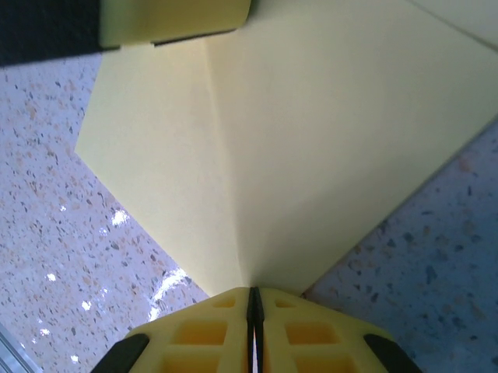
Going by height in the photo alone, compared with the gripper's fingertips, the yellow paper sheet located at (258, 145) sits higher.
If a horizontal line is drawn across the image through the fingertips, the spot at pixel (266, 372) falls below it.
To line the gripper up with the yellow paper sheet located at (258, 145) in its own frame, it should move 0.1 centimeters right and 4.7 centimeters up.
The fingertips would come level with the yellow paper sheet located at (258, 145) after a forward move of 0.9 centimeters.
